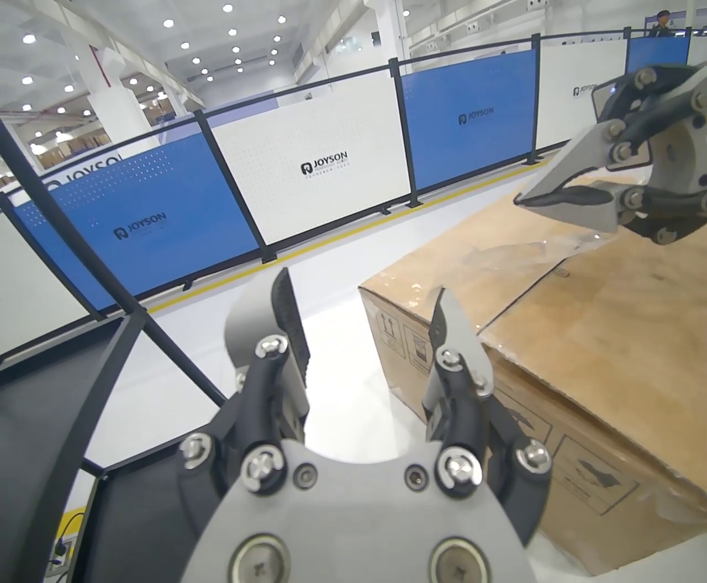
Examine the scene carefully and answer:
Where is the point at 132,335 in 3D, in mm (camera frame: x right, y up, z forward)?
(-361, -70, 400)

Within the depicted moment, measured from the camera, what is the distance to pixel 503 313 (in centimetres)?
16.9

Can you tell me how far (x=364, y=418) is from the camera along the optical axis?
1.011 feet

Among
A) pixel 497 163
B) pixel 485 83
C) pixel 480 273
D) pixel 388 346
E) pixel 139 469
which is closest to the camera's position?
pixel 480 273

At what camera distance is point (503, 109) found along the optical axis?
7.813 ft

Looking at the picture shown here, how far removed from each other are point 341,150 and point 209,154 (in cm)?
98.6

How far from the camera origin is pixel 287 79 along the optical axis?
750.0 cm

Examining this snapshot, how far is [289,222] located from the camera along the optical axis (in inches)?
89.68

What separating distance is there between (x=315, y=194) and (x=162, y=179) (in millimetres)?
1101

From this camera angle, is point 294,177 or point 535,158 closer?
point 294,177

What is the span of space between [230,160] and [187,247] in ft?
2.435

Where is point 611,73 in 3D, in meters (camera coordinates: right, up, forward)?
(2.716, 2.365, 2.499)

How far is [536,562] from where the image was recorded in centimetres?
17.9

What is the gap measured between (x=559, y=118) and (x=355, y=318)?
3.505 meters

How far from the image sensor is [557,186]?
0.133 m

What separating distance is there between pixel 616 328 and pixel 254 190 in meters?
2.310

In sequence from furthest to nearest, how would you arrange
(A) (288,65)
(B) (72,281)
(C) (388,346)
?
(A) (288,65)
(B) (72,281)
(C) (388,346)

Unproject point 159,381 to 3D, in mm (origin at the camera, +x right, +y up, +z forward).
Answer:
(-1075, -484, 1362)

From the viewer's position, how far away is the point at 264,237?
2264mm

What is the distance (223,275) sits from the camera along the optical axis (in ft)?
7.433

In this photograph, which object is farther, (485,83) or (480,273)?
(485,83)

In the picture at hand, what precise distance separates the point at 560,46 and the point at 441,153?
154.2 centimetres
